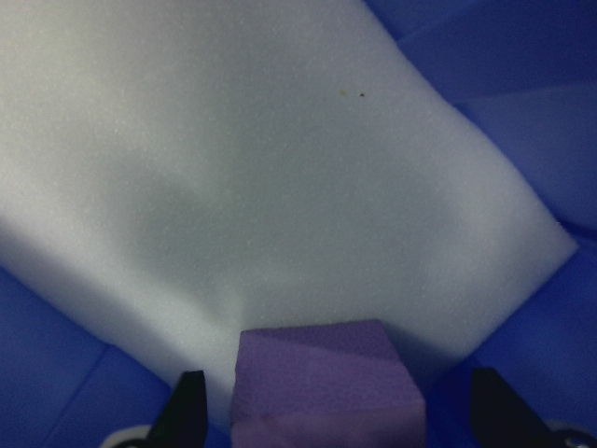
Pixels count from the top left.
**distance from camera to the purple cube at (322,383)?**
Close to 6 inches.

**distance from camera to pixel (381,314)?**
Close to 7 inches.

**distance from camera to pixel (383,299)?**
Close to 7 inches.

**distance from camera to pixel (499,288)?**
Close to 7 inches.

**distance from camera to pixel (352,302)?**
Close to 7 inches.

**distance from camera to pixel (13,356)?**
Close to 6 inches.

